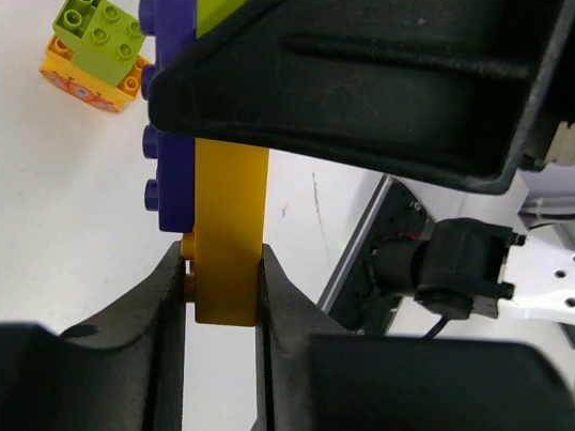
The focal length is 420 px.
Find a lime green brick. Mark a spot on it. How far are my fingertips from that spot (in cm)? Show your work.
Where the fingertips would meet: at (225, 250), depth: about 14.9 cm
Lime green brick: at (105, 37), depth: about 24.1 cm
Forward = object depth - fingertip depth = 24.1 - 14.9 = 9.2 cm
Right of the fingertips: about -7.3 cm
Down from the fingertips: about -11.2 cm
Total distance = sqrt(forward^2 + right^2 + down^2) = sqrt(9.2^2 + (-7.3)^2 + (-11.2)^2) = 16.2 cm
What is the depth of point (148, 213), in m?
0.346
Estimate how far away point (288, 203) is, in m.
0.421
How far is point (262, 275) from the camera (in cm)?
11.4
